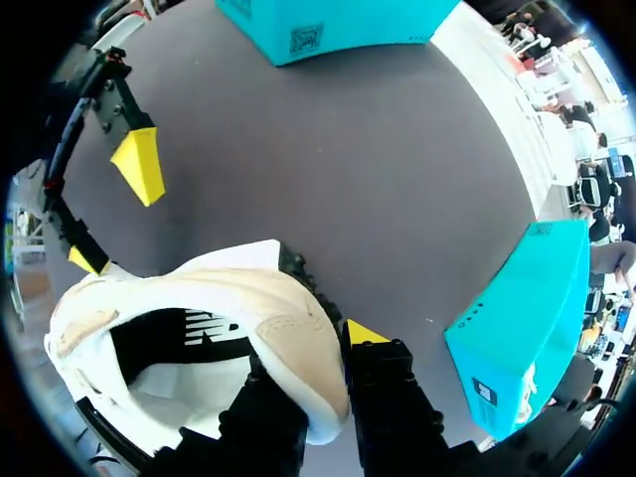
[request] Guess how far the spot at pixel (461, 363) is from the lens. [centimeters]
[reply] 21.8 centimeters
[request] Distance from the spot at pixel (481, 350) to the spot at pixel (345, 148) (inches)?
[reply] 10.7 inches
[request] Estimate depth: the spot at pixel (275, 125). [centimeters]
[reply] 19.3 centimeters
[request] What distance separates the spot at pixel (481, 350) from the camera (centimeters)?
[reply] 16.8 centimeters
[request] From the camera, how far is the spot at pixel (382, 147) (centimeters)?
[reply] 21.3 centimeters
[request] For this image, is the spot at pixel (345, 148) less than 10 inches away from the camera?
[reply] Yes
